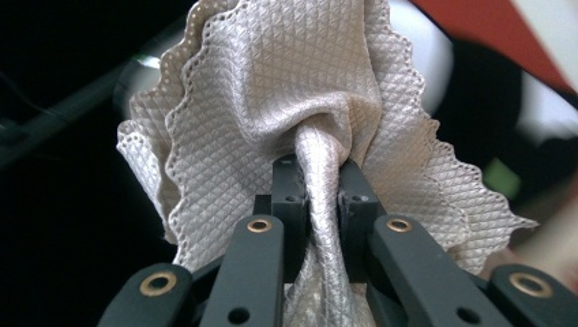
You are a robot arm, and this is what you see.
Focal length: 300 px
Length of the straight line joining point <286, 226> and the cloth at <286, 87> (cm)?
approximately 4.3 centimeters
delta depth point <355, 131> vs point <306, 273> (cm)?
approximately 2.2 centimeters
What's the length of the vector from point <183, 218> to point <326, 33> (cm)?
approximately 7.2 centimeters
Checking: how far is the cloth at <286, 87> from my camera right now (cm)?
approximately 9.3 centimeters
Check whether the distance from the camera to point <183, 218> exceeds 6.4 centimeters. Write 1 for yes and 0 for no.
1
